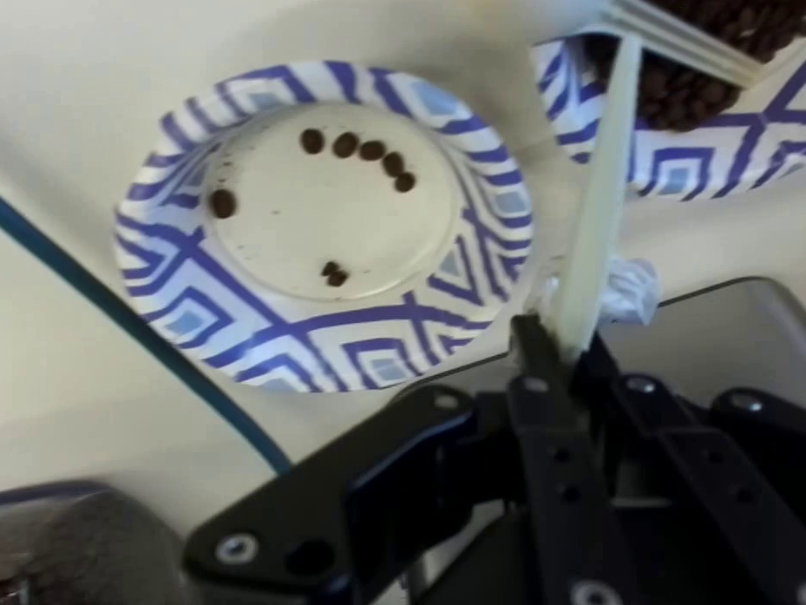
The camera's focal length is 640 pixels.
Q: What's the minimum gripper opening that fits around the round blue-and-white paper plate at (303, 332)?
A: Probably around 5.7 inches.
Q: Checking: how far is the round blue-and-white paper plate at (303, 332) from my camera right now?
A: I'd say 11.2 inches.
